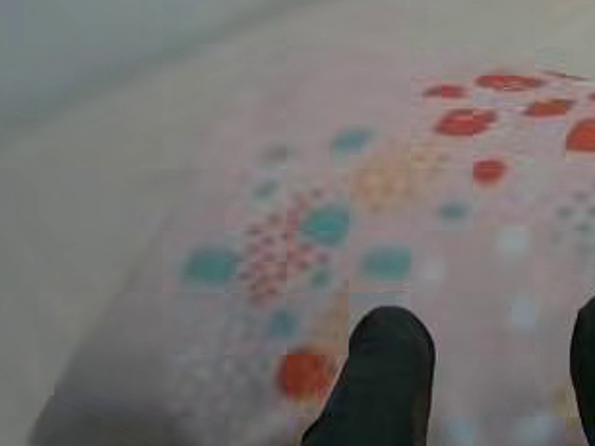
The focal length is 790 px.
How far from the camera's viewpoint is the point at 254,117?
562mm

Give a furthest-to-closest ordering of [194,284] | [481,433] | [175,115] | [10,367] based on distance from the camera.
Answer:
1. [175,115]
2. [10,367]
3. [194,284]
4. [481,433]

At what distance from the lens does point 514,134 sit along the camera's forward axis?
1.421 ft

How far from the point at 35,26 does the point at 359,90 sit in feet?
1.583

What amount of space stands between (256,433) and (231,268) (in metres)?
0.092

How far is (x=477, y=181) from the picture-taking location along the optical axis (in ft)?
1.357

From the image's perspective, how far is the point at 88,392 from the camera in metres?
0.477

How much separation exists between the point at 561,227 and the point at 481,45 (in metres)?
0.482

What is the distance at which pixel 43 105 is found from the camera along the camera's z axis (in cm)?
91.7

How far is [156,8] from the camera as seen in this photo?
3.013 feet

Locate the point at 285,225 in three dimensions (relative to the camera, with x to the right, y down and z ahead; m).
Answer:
(-0.006, 0.002, 0.444)

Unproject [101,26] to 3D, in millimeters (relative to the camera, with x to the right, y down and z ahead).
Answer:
(-208, -212, 904)

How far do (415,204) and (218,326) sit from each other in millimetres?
125

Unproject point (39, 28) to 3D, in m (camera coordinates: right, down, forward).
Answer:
(-0.265, -0.203, 0.884)

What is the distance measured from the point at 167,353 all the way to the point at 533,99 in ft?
0.836

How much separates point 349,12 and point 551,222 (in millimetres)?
609

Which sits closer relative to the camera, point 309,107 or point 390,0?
point 309,107

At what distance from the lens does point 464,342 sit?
14.23 inches

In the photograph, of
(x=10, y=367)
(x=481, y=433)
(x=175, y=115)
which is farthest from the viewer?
(x=175, y=115)

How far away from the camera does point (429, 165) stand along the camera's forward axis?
436 millimetres

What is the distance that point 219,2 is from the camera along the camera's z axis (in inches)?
37.12

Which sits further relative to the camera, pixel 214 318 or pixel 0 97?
pixel 0 97

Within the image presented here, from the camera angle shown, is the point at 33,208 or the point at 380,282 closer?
the point at 380,282
